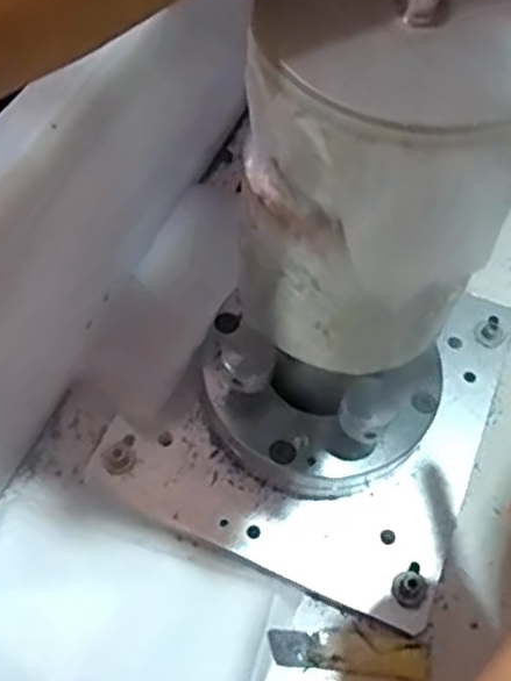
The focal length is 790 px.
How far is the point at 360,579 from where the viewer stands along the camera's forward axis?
44.2 centimetres

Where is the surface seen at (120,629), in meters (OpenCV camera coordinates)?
(-0.072, 0.154, 0.429)

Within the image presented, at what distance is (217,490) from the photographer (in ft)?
1.521

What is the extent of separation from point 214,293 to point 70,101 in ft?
0.505

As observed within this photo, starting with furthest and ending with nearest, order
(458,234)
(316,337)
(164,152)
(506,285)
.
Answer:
(506,285)
(164,152)
(316,337)
(458,234)

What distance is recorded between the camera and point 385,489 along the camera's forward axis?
470 millimetres

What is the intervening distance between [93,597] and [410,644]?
6.79 inches

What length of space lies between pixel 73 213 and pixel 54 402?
4.98 inches

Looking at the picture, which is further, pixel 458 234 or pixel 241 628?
pixel 241 628

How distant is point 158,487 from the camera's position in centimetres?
46.4

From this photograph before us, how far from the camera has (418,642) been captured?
16.92 inches

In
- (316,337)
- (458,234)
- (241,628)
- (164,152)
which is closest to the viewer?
(458,234)

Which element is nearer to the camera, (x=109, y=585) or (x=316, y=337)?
(x=316, y=337)

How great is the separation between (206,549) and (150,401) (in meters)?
0.092

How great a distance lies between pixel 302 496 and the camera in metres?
0.461

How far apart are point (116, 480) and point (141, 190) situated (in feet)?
0.586

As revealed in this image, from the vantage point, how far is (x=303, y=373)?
0.467 meters

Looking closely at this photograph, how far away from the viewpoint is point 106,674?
41.8cm

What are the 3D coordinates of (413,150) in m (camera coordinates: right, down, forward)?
(0.048, -0.058, 0.239)

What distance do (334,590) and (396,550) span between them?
0.138 feet

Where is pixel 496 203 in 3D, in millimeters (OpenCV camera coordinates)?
(78, -45, 256)

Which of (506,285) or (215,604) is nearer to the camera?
(215,604)

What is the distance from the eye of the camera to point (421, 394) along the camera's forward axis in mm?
465
